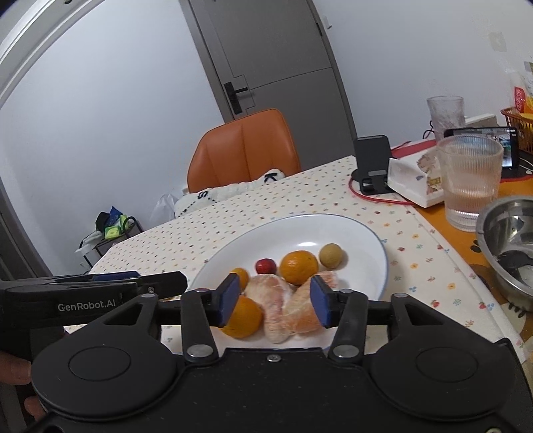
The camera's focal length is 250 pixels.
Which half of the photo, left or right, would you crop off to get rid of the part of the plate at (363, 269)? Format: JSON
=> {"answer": "right"}
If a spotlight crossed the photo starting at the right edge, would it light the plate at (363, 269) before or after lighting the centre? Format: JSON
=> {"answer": "before"}
